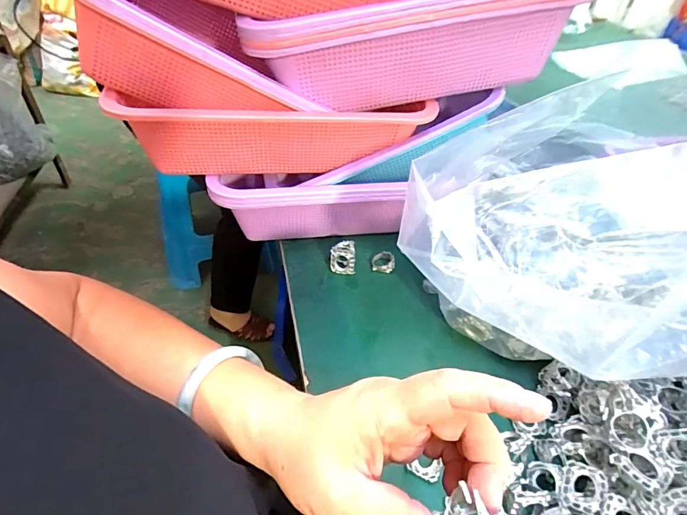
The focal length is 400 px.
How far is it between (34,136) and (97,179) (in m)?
0.399

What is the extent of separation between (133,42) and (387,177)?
0.243 m

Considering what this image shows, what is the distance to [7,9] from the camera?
198.2cm

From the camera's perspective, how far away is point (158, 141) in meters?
0.347

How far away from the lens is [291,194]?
392mm

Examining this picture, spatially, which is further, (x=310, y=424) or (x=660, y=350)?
(x=660, y=350)

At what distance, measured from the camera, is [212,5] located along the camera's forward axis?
0.963ft

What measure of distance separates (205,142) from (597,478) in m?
0.393

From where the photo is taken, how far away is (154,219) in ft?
4.922

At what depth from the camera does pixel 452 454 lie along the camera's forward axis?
216 mm

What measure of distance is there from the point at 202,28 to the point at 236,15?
2.7 cm

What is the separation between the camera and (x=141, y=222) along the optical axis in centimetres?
150.7

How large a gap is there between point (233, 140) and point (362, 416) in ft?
0.877

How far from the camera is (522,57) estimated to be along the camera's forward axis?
36.7cm

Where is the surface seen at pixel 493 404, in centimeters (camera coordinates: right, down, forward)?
(6.1, 6.0, 16.4)

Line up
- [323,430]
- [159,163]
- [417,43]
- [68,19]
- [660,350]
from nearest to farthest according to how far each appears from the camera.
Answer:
1. [323,430]
2. [660,350]
3. [417,43]
4. [159,163]
5. [68,19]

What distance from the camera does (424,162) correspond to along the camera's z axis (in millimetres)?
313

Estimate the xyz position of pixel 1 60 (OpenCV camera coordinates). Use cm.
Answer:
(-97.9, -56.6, 115.2)

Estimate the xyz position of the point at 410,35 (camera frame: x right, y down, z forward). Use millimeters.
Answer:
(54, -178, 322)

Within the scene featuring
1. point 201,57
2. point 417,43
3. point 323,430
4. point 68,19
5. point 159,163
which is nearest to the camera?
point 323,430

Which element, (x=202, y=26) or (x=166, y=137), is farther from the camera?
(x=166, y=137)

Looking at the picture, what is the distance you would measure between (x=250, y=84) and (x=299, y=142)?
0.074m

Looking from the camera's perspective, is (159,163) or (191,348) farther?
(159,163)
